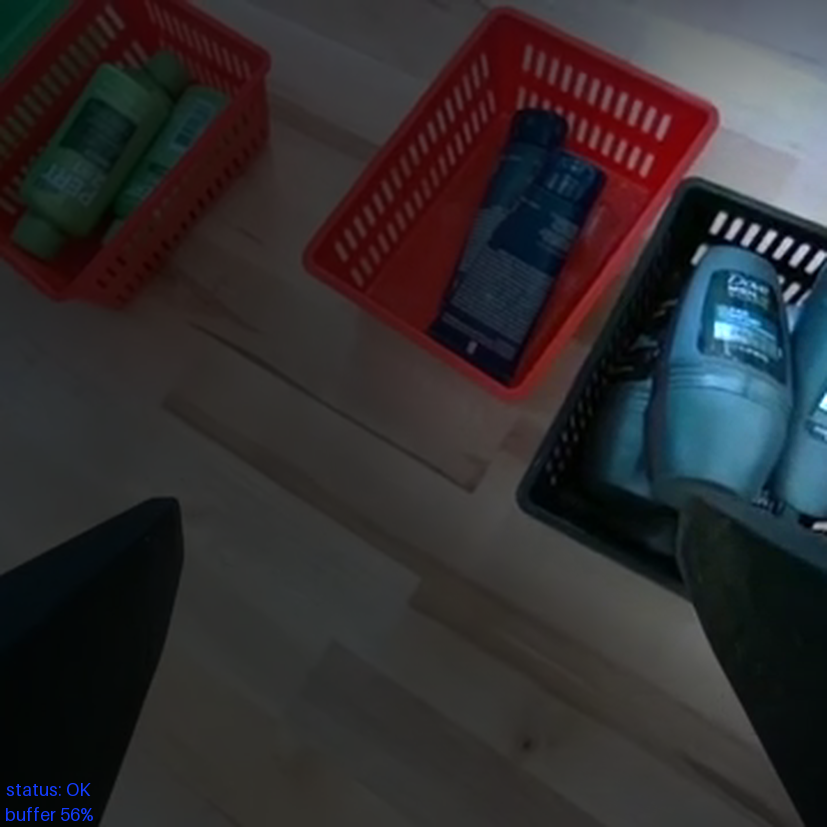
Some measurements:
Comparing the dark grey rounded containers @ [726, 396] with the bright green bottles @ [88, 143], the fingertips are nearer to the dark grey rounded containers.
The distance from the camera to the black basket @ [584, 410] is 30.5 centimeters.
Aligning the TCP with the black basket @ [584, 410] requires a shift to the right.
